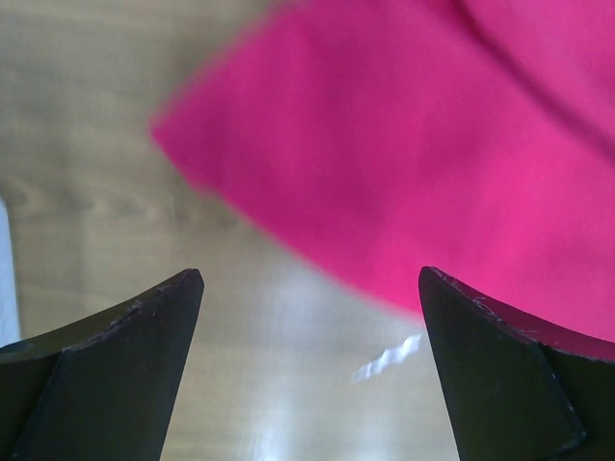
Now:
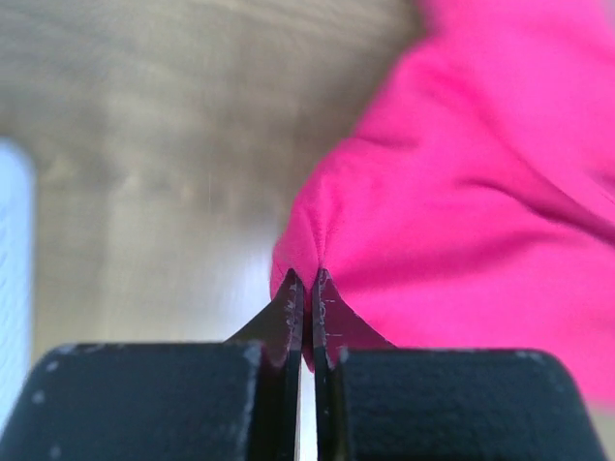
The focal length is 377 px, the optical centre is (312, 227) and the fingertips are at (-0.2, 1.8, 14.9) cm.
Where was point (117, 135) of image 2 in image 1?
[81, 164]
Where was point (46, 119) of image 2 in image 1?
[17, 158]
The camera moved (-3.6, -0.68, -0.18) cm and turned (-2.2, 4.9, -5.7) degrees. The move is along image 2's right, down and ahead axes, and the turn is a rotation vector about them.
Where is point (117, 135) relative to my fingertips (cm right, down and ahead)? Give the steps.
Same point in image 1: (81, 164)
Lens distortion: small
Corrected for the turn = (81, 164) rotated by (2.2, -4.9, 5.7) degrees = (41, 119)
Parallax in x = 41 - 117 = -76 px
Pixels from centre = 41 - 312 = -271 px
Depth = (focal length * move right - pixels from centre * move ahead) / parallax = (377 * (-3.6) - (-271) * (-0.18)) / (-76) = (-1357.2 - 48.78) / (-76) = -1405.98 / (-76) = 18.5 cm
Right of the camera = (x - centre x) * depth / focal length = (117 - 312) * 18.5 / 377 = -9.6 cm
Down from the camera = (y - centre y) * depth / focal length = (135 - 227) * 18.5 / 377 = -4.5 cm
Offset = (right, down, depth) - fingertips = (-9.6, -4.5, 18.5) - (-0.2, 1.8, 14.9) = (-9.4, -6.3, 3.6) cm
If I closed now, would that point be between the fingertips? no
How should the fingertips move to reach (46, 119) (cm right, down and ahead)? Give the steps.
Same point in image 1: (17, 158)
Lens distortion: small
Corrected for the turn = (17, 158) rotated by (2.2, -4.9, 5.7) degrees = (-32, 104)
Parallax in x = -32 - 46 = -78 px
Pixels from centre = -32 - 312 = -344 px
Depth = (focal length * move right - pixels from centre * move ahead) / parallax = (377 * (-3.6) - (-344) * (-0.18)) / (-78) = (-1357.2 - 61.92) / (-78) = -1419.12 / (-78) = 18.2 cm
Right of the camera = (x - centre x) * depth / focal length = (46 - 312) * 18.2 / 377 = -12.8 cm
Down from the camera = (y - centre y) * depth / focal length = (119 - 227) * 18.2 / 377 = -5.2 cm
Offset = (right, down, depth) - fingertips = (-12.8, -5.2, 18.2) - (-0.2, 1.8, 14.9) = (-12.6, -7.0, 3.3) cm
If I closed now, would that point be between the fingertips? no
